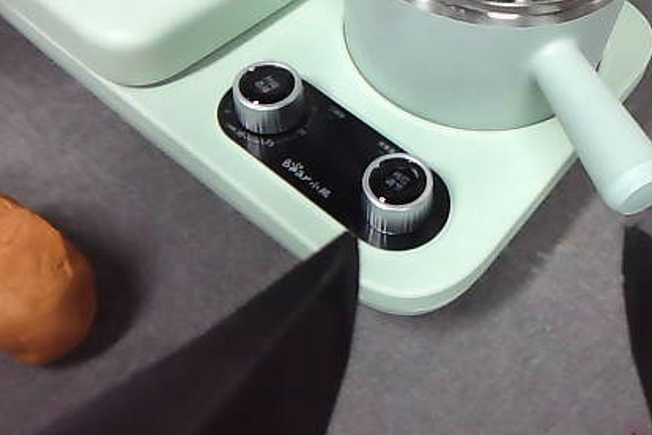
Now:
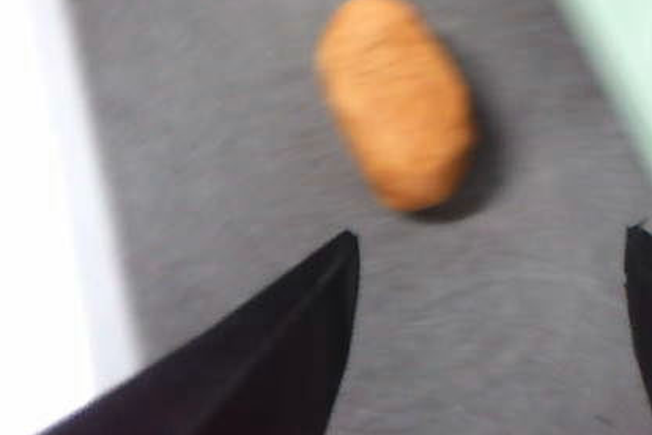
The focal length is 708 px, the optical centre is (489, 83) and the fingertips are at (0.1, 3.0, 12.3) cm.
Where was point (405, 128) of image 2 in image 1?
[12, 284]
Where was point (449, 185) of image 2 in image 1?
[75, 315]
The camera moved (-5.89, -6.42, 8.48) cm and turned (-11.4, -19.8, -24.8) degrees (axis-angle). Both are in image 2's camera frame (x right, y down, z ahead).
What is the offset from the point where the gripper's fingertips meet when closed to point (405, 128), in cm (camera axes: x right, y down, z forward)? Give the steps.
Match in image 1: (12, 284)
Lens distortion: small
Corrected for the turn = (12, 284) rotated by (11.4, 19.8, 24.8) degrees = (303, -12)
Parallax in y = -12 - 128 = -140 px
Pixels from centre = -12 - 83 = -95 px
Depth = (focal length * move down - pixels from centre * move ahead) / parallax = (708 * (-6.42) - (-95) * 8.48) / (-140) = (-4545.36 - (-805.6)) / (-140) = -3739.76 / (-140) = 26.7 cm
Right of the camera = (x - centre x) * depth / focal length = (405 - 489) * 26.7 / 708 = -3.2 cm
Down from the camera = (y - centre y) * depth / focal length = (128 - 83) * 26.7 / 708 = 1.7 cm
From the fingertips = (right, down, depth) - fingertips = (-3.2, 1.7, 26.7) - (0.1, 3.0, 12.3) = (-3.3, -1.3, 14.4) cm
Would closing now pinch that exact spot? no
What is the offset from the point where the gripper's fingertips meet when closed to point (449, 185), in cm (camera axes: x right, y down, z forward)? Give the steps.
Match in image 1: (75, 315)
Lens distortion: small
Corrected for the turn = (75, 315) rotated by (11.4, 19.8, 24.8) degrees = (337, 34)
Parallax in y = 34 - 185 = -151 px
Pixels from centre = 34 - 83 = -49 px
Depth = (focal length * move down - pixels from centre * move ahead) / parallax = (708 * (-6.42) - (-49) * 8.48) / (-151) = (-4545.36 - (-415.52)) / (-151) = -4129.84 / (-151) = 27.3 cm
Right of the camera = (x - centre x) * depth / focal length = (449 - 489) * 27.3 / 708 = -1.5 cm
Down from the camera = (y - centre y) * depth / focal length = (185 - 83) * 27.3 / 708 = 3.9 cm
From the fingertips = (right, down, depth) - fingertips = (-1.5, 3.9, 27.3) - (0.1, 3.0, 12.3) = (-1.6, 0.9, 15.0) cm
Would closing now pinch that exact spot? no
